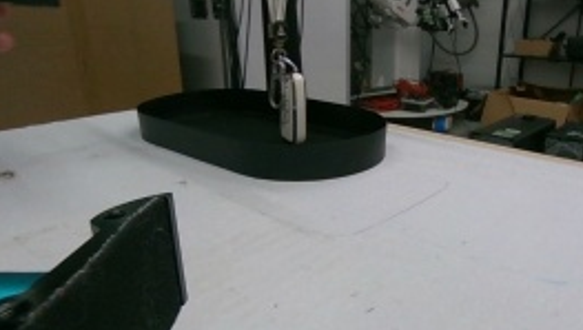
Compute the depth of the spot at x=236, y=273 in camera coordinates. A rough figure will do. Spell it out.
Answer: twenty-six centimetres
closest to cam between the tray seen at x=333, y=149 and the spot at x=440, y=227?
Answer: the spot at x=440, y=227
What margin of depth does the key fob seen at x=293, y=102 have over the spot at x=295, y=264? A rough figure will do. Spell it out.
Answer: eighteen centimetres
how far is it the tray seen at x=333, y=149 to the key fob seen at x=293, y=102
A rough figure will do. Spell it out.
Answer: eight centimetres
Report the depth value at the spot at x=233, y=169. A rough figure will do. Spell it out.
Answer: forty-two centimetres
